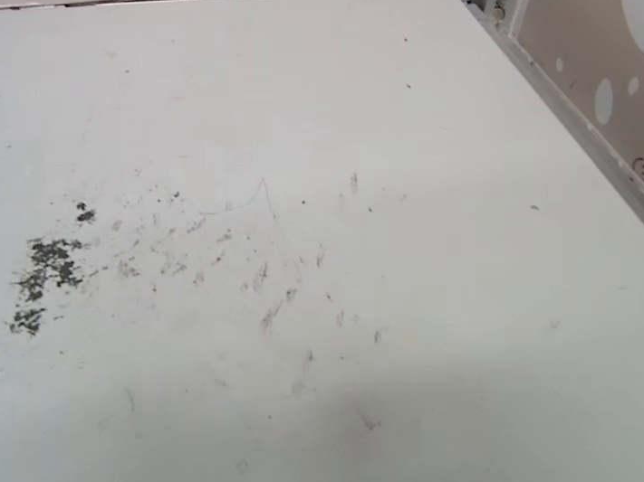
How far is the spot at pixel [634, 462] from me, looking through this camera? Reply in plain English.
I'd say 228 mm.
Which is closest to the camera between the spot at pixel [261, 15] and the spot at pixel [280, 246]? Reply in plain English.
It looks like the spot at pixel [280, 246] is nearer.
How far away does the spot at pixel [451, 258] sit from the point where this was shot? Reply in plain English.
Maybe 284 mm.
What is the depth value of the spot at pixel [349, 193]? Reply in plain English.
About 306 mm from the camera.
